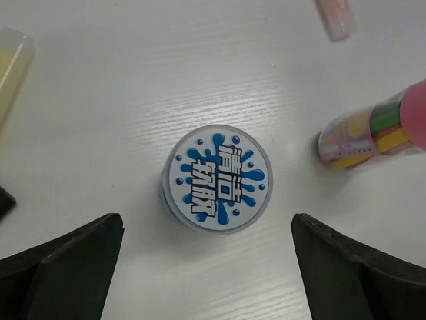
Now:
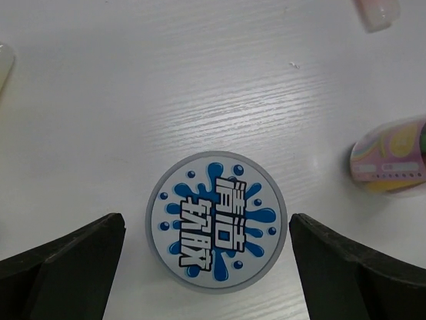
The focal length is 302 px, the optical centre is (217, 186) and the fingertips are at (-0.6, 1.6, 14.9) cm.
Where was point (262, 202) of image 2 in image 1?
[254, 165]
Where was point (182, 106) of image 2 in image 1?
[179, 96]
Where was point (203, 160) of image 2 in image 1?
[209, 131]
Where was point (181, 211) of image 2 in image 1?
[192, 170]
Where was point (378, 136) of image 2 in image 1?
[339, 122]
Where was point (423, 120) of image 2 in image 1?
[371, 108]
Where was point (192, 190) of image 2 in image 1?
[200, 154]
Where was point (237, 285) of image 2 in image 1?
[236, 228]
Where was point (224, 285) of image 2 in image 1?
[225, 227]
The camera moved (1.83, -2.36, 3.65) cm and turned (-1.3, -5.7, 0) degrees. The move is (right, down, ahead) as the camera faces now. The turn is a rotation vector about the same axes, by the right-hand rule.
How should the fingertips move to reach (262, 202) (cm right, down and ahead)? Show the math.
In image 1: (254, 165)
Lens distortion: small
Without the rotation = (254, 165) rotated by (1.3, 5.7, 0) degrees = (285, 158)
Shift in y = 158 - 202 = -44 px
Pixels from centre = 158 - 186 = -28 px
Depth = (focal length * move down - pixels from centre * move ahead) / shift = (302 * (-2.36) - (-28) * 3.65) / (-44) = (-712.72 - (-102.2)) / (-44) = -610.52 / (-44) = 13.9 cm
Right of the camera = (x - centre x) * depth / focal length = (262 - 217) * 13.9 / 302 = 2.1 cm
Down from the camera = (y - centre y) * depth / focal length = (202 - 186) * 13.9 / 302 = 0.7 cm
From the fingertips = (right, down, depth) - fingertips = (2.1, 0.7, 13.9) - (-0.6, 1.6, 14.9) = (2.7, -0.9, -1.0) cm
Would closing now pinch that exact spot? maybe
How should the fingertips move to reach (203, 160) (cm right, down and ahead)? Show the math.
In image 1: (209, 131)
Lens distortion: small
Without the rotation = (209, 131) rotated by (1.3, 5.7, 0) degrees = (239, 124)
Shift in x = 239 - 203 = 36 px
Pixels from centre = 239 - 217 = 22 px
Depth = (focal length * move right - pixels from centre * move ahead) / shift = (302 * 1.83 - 22 * 3.65) / 36 = (552.66 - 80.3) / 36 = 472.36 / 36 = 13.1 cm
Right of the camera = (x - centre x) * depth / focal length = (203 - 217) * 13.1 / 302 = -0.6 cm
Down from the camera = (y - centre y) * depth / focal length = (160 - 186) * 13.1 / 302 = -1.1 cm
From the fingertips = (right, down, depth) - fingertips = (-0.6, -1.1, 13.1) - (-0.6, 1.6, 14.9) = (0.0, -2.7, -1.8) cm
Would closing now pinch that exact spot? no
